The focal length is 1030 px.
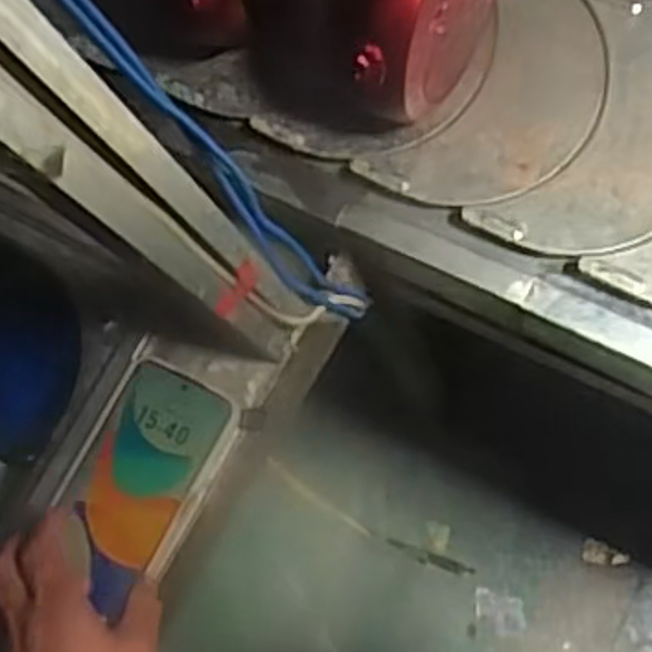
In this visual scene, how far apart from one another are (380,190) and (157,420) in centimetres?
20.2

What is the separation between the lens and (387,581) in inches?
49.06

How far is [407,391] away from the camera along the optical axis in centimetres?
126.1

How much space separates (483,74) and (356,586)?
30.53 inches

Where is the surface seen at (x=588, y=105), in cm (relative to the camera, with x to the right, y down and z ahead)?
(16.2, -13.5, 63.2)

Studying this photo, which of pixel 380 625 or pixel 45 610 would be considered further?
pixel 380 625

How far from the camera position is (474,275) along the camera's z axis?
0.609 metres

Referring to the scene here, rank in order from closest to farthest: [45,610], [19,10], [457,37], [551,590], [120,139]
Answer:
1. [19,10]
2. [120,139]
3. [45,610]
4. [457,37]
5. [551,590]

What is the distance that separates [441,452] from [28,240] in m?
0.681

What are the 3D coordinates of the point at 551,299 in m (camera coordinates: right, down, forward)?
(0.130, -0.015, 0.590)

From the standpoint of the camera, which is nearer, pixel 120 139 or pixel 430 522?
pixel 120 139

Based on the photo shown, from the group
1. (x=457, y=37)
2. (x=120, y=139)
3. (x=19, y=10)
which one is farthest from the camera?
(x=457, y=37)

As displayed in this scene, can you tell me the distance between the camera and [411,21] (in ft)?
1.776

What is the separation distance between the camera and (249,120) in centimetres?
66.6

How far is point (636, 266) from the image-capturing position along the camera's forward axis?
0.590m

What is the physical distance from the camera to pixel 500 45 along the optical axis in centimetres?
65.5

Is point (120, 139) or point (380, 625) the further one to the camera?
point (380, 625)

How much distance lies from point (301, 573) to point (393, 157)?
0.762 metres

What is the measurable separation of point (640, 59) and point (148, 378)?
365 mm

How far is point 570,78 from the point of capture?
638 millimetres

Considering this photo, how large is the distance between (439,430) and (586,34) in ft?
2.291

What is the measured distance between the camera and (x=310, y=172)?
2.146 feet

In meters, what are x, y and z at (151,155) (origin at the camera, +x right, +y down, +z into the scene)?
(-0.069, -0.068, 0.412)
